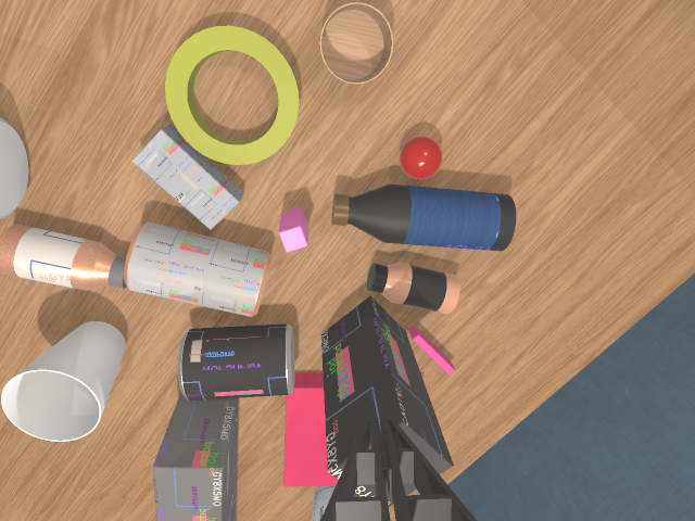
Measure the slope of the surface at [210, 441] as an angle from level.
Roughly 90°
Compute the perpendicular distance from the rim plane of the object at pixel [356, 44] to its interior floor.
Roughly 4 cm
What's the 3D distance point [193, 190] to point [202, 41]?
Roughly 12 cm
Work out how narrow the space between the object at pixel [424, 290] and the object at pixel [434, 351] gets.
Roughly 3 cm
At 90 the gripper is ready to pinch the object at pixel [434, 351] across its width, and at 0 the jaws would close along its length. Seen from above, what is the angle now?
Roughly 49°
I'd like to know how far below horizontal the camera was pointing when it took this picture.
Roughly 65°
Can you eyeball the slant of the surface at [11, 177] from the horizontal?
Roughly 90°
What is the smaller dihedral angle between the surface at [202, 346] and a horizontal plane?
Roughly 63°
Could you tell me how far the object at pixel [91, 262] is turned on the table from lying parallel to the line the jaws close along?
Roughly 18°
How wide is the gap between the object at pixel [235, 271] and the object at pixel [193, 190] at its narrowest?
Roughly 1 cm
